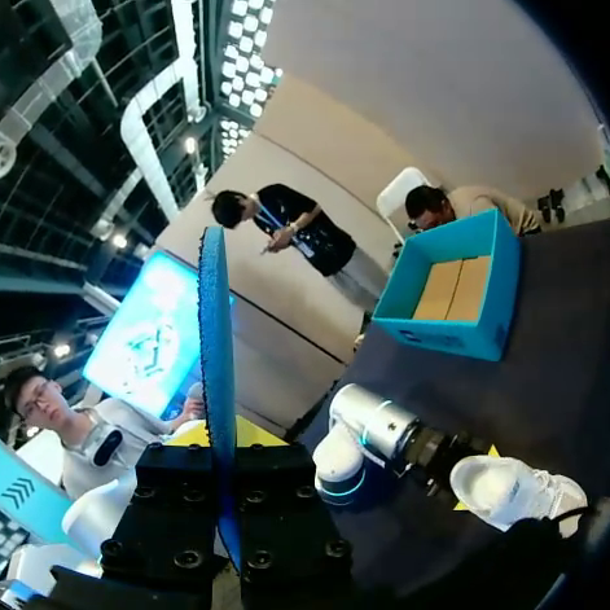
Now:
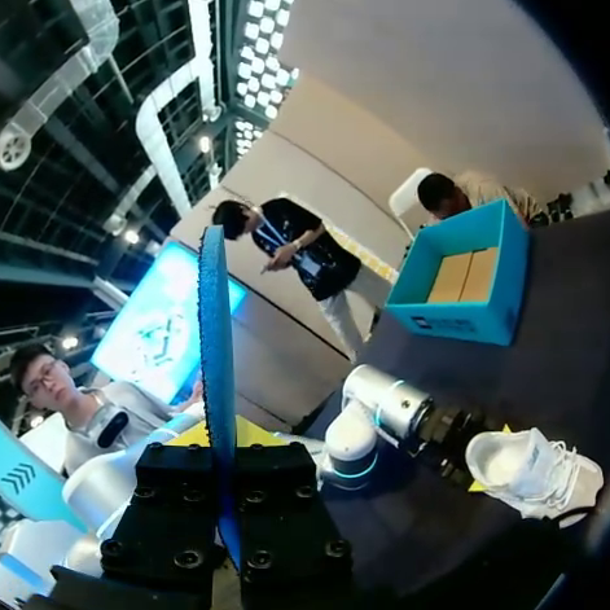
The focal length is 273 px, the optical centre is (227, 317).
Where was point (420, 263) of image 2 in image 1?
[408, 272]
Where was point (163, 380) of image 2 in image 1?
[155, 390]
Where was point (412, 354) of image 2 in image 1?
[400, 367]
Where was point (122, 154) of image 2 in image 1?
[107, 158]
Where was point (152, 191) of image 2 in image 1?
[138, 194]
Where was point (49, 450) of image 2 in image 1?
[47, 462]
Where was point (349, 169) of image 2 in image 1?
[335, 168]
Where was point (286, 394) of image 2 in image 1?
[280, 398]
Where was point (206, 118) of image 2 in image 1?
[191, 119]
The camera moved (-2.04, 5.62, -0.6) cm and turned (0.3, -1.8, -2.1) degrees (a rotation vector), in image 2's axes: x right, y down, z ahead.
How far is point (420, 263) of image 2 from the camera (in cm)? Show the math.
Same point in image 1: (408, 272)
Lens distortion: too large to triangulate
Depth ≈ 67.5 cm
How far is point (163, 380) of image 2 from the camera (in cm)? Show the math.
Same point in image 1: (155, 390)
Lens distortion: small
With the camera's turn undone = (155, 390) rotated by (-0.3, 1.8, 2.1) degrees = (161, 388)
Parallax in y = 388 − 380 = 8 px, too small to triangulate
Depth ≈ 178.6 cm
